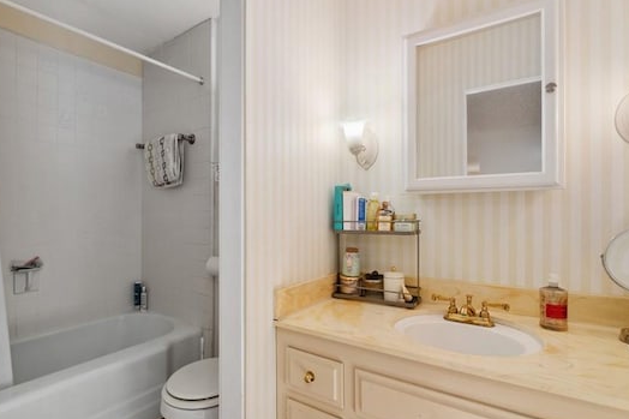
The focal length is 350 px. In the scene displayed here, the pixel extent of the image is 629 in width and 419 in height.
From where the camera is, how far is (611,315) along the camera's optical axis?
1179 millimetres

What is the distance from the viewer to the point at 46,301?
7.06 feet

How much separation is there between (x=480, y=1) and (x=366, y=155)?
718 millimetres

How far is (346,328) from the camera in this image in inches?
44.7

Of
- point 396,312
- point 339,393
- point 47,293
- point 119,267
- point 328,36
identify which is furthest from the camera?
point 119,267

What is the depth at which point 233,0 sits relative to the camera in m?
1.11

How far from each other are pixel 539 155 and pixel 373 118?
65cm

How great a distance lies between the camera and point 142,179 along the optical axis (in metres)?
2.70

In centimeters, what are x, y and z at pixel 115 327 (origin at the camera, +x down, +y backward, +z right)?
(87, -248, -147)

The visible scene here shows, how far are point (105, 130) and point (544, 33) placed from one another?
8.61ft

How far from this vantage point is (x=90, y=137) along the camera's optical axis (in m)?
2.38

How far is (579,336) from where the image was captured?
1.12 metres

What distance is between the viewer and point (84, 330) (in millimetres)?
2320

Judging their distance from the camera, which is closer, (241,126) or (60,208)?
(241,126)

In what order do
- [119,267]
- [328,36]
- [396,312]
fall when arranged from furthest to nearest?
[119,267], [328,36], [396,312]

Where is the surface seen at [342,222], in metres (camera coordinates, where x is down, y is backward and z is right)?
(0.06, -1.52, 0.12)

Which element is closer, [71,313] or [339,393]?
[339,393]

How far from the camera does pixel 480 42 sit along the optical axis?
135 cm

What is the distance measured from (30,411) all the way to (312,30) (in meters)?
2.02

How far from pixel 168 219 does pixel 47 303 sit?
3.03 feet

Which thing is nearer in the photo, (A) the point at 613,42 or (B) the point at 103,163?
(A) the point at 613,42

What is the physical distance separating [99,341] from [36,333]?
40cm

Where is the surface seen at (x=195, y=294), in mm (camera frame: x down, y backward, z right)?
(577, -2319, -816)
